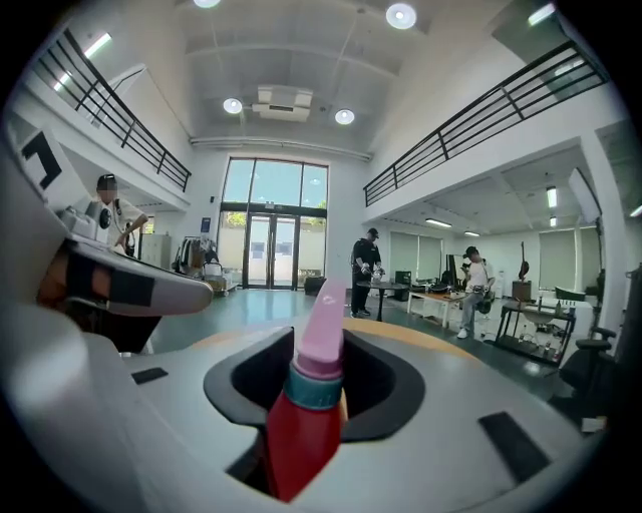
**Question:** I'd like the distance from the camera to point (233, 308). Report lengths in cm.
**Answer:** 245.8 cm

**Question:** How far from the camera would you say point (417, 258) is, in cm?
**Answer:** 499.6 cm

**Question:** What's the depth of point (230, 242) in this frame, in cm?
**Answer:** 379.1 cm

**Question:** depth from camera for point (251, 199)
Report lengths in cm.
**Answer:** 388.8 cm

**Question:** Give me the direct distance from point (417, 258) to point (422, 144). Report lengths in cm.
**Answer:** 392.8 cm

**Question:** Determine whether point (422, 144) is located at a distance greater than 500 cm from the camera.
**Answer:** no

